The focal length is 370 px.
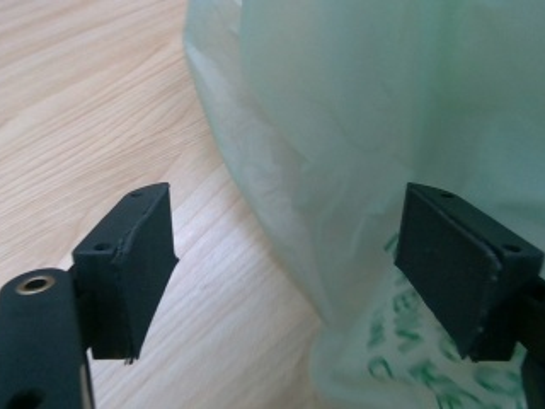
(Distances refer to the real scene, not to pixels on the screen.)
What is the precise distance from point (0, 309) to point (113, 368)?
0.088 m

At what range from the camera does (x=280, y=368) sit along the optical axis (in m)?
0.136

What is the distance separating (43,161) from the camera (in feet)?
0.635

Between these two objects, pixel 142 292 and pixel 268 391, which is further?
pixel 268 391

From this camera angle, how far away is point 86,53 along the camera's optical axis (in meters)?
0.250

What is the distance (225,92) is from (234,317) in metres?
0.130

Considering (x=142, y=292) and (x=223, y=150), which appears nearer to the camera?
(x=142, y=292)

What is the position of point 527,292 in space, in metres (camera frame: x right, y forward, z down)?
(0.049, 0.072, 0.017)

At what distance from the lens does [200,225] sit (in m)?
0.170

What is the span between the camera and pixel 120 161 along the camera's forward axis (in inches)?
7.59

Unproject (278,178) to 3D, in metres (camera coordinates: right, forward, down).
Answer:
(0.003, 0.183, -0.013)

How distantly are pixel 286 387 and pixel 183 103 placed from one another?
0.539 ft

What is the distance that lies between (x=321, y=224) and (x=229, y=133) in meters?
0.072

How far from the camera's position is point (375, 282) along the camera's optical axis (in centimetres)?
14.6

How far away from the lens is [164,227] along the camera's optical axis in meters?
0.104

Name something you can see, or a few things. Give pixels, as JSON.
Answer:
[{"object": "green bag", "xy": [426, 111]}]

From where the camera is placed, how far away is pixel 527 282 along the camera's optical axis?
0.236 feet

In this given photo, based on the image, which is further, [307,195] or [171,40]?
[171,40]
